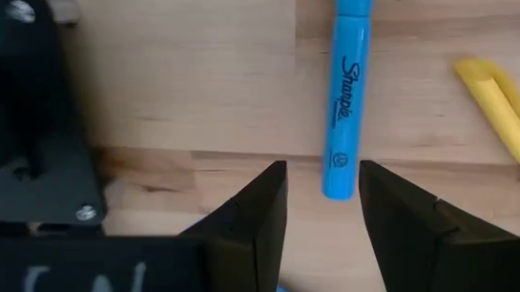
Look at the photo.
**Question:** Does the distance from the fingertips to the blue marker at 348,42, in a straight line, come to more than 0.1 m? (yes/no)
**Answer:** No

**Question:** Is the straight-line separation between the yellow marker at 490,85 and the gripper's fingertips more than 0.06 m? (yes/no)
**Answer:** Yes

